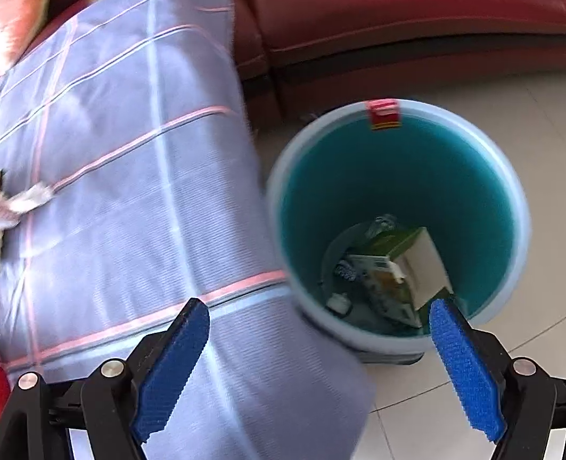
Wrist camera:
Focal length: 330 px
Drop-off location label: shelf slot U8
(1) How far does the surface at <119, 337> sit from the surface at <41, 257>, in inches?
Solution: 4.6
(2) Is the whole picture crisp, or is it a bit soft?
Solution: A bit soft and blurry
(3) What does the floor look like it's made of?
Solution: Pale tiles
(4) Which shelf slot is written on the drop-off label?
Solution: The label says shelf slot U8.
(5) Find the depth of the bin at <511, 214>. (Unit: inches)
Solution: 9.3
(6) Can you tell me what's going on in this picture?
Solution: A gripper's two blue-padded fingers are over a table with a blue-grey plaid cloth, next to a teal bin on a tiled floor with some litter in it.
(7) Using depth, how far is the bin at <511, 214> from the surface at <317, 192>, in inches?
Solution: 8.0
